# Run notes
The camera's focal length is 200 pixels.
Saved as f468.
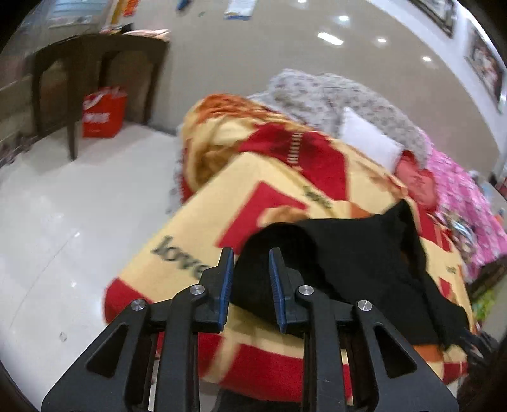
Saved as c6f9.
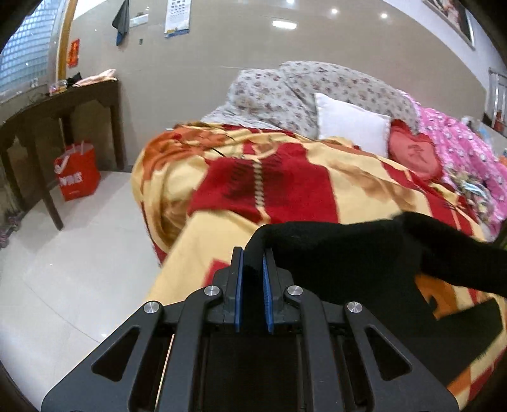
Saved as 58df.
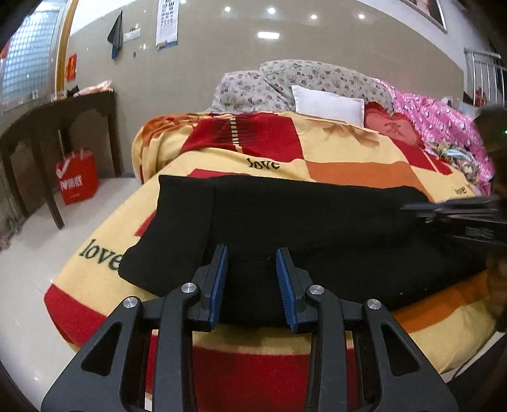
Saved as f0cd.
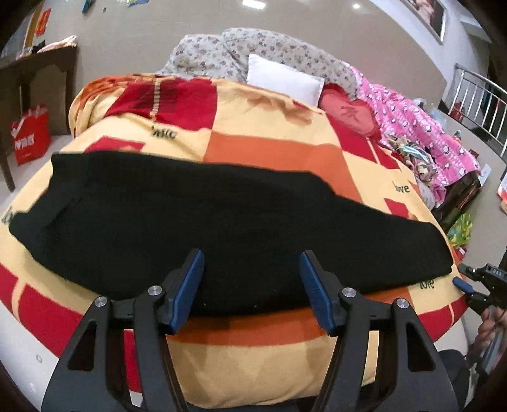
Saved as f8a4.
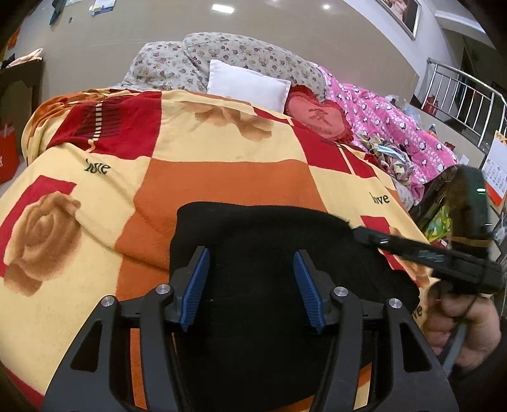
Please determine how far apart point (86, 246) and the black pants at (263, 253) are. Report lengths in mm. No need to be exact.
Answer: 150
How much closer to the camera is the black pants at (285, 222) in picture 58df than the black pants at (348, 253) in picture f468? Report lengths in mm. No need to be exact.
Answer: 58
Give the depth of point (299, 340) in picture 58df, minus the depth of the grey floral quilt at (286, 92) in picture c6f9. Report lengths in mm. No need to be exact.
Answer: -718
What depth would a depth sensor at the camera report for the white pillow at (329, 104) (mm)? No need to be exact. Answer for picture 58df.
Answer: 829
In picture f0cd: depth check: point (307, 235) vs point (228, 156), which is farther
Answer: point (228, 156)
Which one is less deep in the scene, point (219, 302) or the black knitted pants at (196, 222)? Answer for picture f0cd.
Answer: point (219, 302)
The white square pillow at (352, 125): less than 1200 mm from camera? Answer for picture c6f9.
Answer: yes
